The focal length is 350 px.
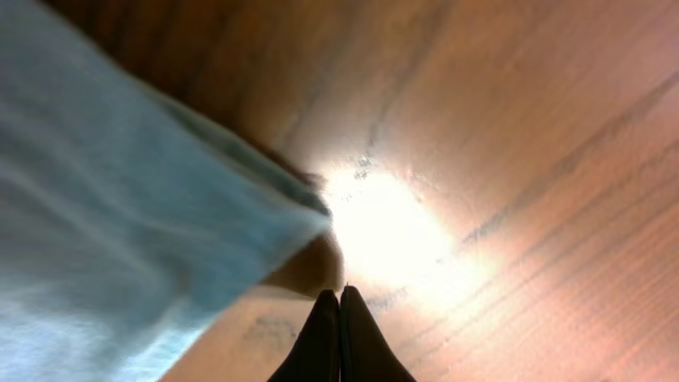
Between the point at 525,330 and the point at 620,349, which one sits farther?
the point at 620,349

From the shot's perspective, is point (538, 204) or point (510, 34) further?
point (538, 204)

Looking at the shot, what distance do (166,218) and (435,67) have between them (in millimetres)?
71

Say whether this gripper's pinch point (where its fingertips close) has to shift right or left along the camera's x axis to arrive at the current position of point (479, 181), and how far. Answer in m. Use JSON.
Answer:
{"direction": "right", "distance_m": 0.040}

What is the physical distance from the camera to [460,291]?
0.117 metres

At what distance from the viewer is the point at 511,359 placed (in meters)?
0.145

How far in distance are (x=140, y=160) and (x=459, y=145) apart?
0.248 ft

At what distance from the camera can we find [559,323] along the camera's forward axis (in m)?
0.142

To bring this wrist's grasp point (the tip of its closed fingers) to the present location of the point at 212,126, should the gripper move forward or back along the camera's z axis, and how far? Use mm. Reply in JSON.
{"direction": "back", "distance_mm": 22}

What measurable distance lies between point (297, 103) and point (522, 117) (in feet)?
0.197

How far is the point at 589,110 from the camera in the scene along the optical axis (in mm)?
95

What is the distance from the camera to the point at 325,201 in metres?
0.087

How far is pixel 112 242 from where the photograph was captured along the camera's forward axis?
7.9 centimetres

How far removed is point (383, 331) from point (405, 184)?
0.182 feet

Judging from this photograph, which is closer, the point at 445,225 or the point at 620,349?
the point at 445,225

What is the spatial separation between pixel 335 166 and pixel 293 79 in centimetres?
2.3

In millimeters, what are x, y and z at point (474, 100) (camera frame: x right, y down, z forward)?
(34, -22, 85)

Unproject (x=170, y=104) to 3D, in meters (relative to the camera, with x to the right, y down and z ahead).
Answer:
(-0.033, -0.017, 0.068)

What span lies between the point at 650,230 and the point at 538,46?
9.6 cm

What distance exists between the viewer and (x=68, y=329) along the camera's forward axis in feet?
0.282

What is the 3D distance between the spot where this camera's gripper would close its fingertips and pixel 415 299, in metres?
0.032

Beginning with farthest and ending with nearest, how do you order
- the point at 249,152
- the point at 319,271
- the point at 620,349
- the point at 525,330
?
the point at 620,349 → the point at 525,330 → the point at 319,271 → the point at 249,152

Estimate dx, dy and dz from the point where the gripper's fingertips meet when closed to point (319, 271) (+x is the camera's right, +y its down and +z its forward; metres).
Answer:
(-0.004, -0.012, 0.003)

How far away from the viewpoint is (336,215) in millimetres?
90

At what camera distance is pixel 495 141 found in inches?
3.63

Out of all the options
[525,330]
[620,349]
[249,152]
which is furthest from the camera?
[620,349]

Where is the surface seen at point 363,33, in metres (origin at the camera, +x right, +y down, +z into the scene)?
(0.006, -0.032, 0.071)
